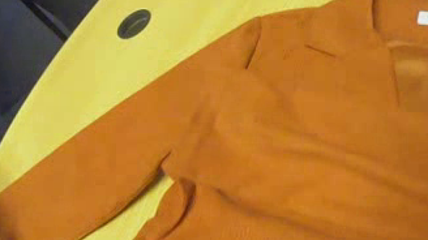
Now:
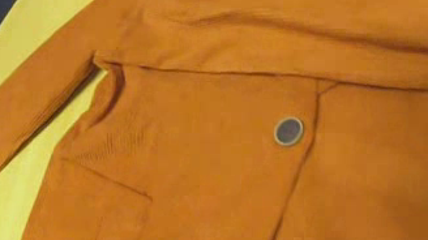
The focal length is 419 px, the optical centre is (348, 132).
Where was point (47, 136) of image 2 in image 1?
[107, 236]
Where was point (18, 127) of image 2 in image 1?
[72, 215]
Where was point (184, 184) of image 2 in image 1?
out of view
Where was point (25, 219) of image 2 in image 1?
out of view
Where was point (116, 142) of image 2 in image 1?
out of view
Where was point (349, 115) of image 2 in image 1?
out of view
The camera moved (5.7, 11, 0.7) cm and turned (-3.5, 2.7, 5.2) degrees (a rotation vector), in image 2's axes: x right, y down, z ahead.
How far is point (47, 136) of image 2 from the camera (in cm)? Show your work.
Same point in image 1: (107, 236)
Lens distortion: too large to triangulate
Estimated depth ≈ 34.7 cm
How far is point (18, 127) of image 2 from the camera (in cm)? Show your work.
Same point in image 1: (72, 215)
Lens distortion: too large to triangulate
Estimated depth ≈ 35.3 cm
